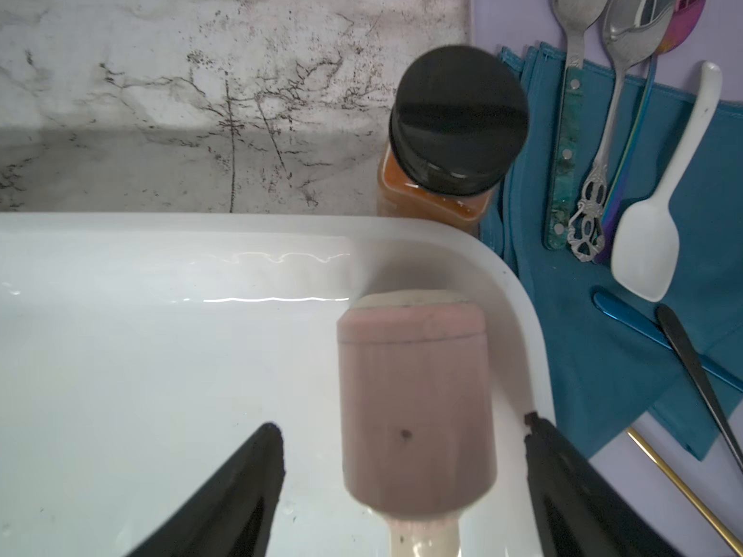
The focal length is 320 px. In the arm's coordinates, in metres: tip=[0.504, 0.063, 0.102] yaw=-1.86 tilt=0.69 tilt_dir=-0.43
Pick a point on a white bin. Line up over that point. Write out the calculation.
White bin: at (105, 232)
Spot straight below the gripper: (405, 444)
Gap right in the picture: about -0.105 m
Gap up in the picture: about 0.062 m
Picture right, in the arm's axes = (cos(yaw), sin(yaw)) = (cos(-1.86), sin(-1.86)) = (-0.285, -0.958)
Picture up, in the arm's axes = (-sin(yaw), cos(yaw)) = (0.958, -0.285)
Move = gap right * picture right + gap up * picture up = -0.105 * (-0.285, -0.958) + 0.062 * (0.958, -0.285) = (0.089, 0.083) m
Target = tip + move = (0.504, 0.063) + (0.089, 0.083) = (0.593, 0.146) m
Distance to move = sqrt(0.089^2 + 0.083^2) = 0.122 m
Lined up already (within 0.02 m)? 0.122 >= 0.02, so no
